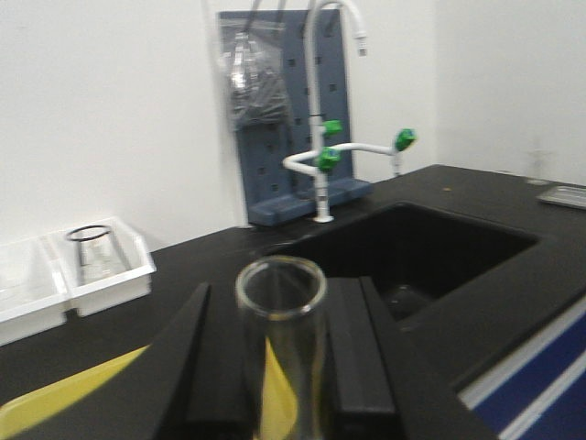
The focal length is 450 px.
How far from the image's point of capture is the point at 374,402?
0.251ft

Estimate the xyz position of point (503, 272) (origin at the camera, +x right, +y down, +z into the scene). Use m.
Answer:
(0.421, 0.138, 0.871)

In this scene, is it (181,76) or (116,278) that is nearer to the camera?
(116,278)

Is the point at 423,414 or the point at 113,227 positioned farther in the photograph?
the point at 113,227

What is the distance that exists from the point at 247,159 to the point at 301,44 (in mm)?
347

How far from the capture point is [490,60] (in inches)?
56.93

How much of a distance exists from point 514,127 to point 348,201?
59.1 centimetres

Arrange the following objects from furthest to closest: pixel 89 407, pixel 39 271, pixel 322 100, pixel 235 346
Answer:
pixel 322 100
pixel 39 271
pixel 235 346
pixel 89 407

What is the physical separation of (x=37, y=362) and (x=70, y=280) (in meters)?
0.15

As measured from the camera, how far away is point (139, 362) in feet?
0.28

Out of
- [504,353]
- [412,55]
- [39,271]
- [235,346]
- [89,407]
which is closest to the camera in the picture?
[89,407]

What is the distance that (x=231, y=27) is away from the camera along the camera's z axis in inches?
43.01

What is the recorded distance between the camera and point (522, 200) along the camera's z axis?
124.2 centimetres

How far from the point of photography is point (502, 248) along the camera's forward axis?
3.541 ft

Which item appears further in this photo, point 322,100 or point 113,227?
point 322,100

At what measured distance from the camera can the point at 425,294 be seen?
129.2 centimetres

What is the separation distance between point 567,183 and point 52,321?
137.4cm

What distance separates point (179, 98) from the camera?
1.09 metres

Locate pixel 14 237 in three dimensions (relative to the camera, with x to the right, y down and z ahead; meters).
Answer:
(-0.556, 0.077, 0.942)

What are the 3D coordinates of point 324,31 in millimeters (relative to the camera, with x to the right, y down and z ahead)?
(116, -470, 1261)

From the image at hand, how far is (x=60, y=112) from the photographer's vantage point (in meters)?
0.95

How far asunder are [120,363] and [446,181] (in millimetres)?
1175

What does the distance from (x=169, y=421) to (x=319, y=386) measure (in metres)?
0.04
